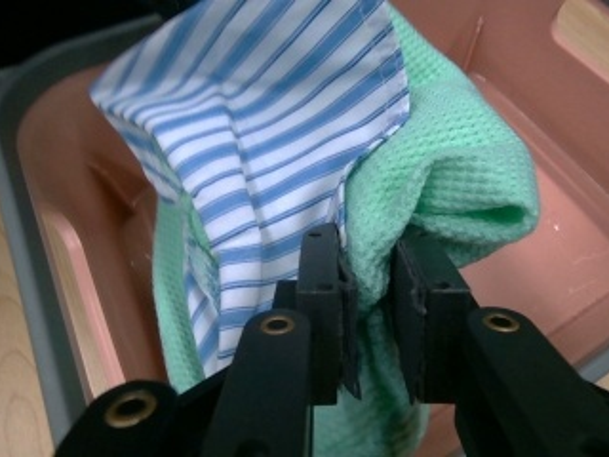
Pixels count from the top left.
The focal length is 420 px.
From the lens, pixel (x=453, y=397) is about 0.07 m away.
From where the picture was taken, pixel (x=465, y=322) is about 0.07 m away.
From where the picture was taken, pixel (x=493, y=286) is about 0.20 m away.
From the lens, pixel (x=461, y=58) is about 0.27 m away.
